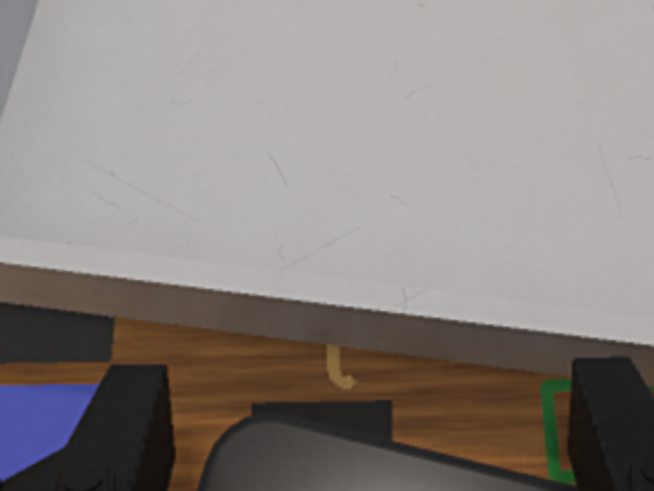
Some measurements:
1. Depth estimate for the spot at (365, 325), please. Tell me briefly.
Approximately 18.2cm.
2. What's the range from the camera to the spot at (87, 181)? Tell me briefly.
Roughly 20.8cm from the viewpoint.
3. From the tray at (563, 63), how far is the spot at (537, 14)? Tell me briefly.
~1.2cm
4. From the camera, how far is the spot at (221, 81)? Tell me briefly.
It's about 21.3cm away.
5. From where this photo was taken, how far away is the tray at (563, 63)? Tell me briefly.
Roughly 21.0cm from the viewpoint.
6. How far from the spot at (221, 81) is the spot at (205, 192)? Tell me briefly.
I'd say 2.4cm.
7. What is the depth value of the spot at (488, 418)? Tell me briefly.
I'd say 19.1cm.
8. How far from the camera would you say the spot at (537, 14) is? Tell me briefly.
Around 21.5cm.
